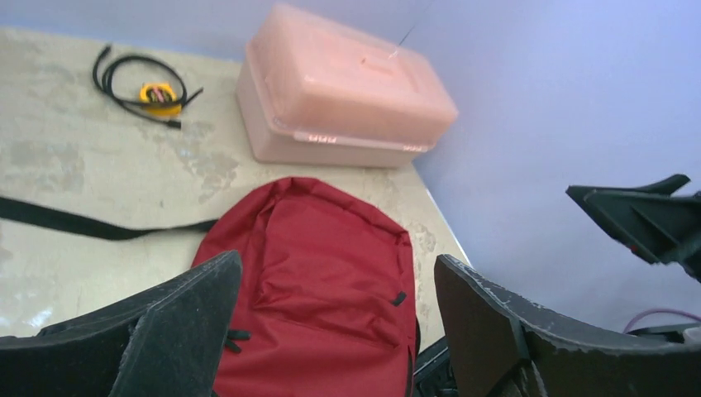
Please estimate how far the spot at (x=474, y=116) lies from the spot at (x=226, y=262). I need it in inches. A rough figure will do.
That's roughly 33 in.

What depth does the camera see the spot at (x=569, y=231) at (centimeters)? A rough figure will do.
Approximately 76 cm.

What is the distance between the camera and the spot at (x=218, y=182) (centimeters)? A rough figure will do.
It's roughly 60 cm from the lens.

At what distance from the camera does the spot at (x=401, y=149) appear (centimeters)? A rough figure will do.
Roughly 77 cm.

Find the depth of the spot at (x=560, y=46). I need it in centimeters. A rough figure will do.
The spot at (x=560, y=46) sits about 73 cm away.

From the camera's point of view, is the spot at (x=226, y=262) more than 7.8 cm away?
yes

